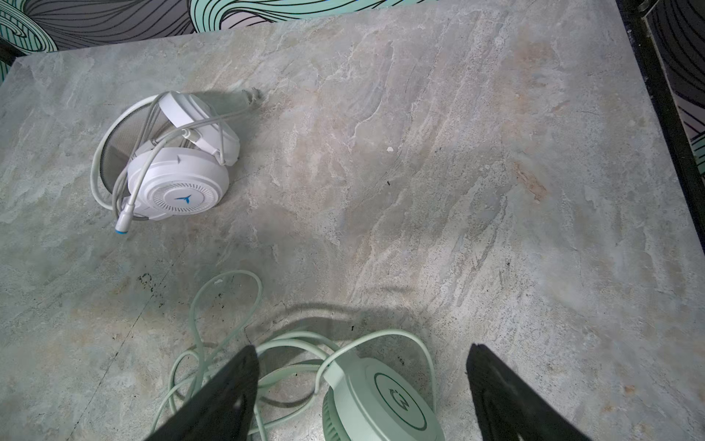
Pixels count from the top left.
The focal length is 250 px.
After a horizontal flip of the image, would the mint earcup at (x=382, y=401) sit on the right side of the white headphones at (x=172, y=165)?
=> no
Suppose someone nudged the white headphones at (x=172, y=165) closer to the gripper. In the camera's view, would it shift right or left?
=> right
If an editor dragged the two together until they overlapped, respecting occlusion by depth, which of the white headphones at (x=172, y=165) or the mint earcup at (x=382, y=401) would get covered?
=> the white headphones
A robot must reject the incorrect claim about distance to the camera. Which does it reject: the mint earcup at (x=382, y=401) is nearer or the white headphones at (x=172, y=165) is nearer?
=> the white headphones is nearer
